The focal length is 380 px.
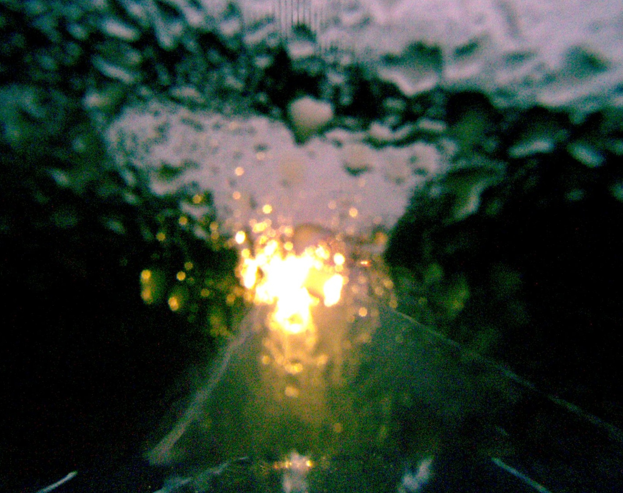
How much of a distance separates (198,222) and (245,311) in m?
14.1

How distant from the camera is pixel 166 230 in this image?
21523 millimetres

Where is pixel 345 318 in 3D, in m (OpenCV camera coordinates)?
(0.86, 1.90, 9.93)

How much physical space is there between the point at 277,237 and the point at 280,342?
198 inches

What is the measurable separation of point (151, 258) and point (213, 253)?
15126 mm

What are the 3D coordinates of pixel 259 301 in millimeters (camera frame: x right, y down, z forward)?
(-2169, 2282, 15546)

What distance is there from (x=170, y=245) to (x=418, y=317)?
18.1 meters

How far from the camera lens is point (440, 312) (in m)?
10.5

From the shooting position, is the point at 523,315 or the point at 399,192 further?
the point at 399,192

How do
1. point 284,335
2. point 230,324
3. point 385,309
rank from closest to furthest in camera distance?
1. point 284,335
2. point 230,324
3. point 385,309

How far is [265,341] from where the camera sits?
7.67 meters

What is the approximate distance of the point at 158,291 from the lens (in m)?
14.6

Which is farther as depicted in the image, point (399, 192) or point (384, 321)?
point (399, 192)

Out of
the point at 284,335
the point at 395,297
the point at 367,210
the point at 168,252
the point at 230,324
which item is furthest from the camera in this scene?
the point at 168,252

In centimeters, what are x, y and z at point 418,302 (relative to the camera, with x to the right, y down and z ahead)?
(347, 184, 1250)

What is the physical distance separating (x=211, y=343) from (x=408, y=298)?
26.7 feet

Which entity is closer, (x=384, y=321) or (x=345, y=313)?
(x=384, y=321)

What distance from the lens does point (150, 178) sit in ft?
159

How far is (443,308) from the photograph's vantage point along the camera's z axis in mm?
11047

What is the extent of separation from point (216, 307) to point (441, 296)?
814cm

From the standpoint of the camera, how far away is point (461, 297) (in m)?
13.5

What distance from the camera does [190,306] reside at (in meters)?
12.7

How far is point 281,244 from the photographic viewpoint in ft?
10.0
